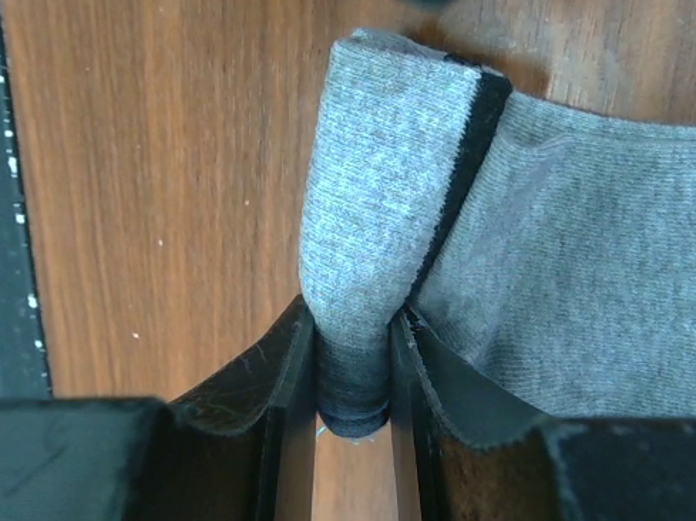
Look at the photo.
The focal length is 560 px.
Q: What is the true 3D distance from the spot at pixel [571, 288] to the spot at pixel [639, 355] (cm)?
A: 2.0 cm.
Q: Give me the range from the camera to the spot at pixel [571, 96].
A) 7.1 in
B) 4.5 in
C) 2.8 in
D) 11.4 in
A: B) 4.5 in
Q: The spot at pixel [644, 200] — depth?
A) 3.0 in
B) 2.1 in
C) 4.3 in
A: C) 4.3 in
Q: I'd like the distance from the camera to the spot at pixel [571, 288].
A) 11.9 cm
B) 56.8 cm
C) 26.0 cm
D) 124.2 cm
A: A) 11.9 cm
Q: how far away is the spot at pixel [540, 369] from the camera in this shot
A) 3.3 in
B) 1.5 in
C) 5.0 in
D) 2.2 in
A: C) 5.0 in
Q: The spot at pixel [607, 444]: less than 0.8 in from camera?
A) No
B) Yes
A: A) No
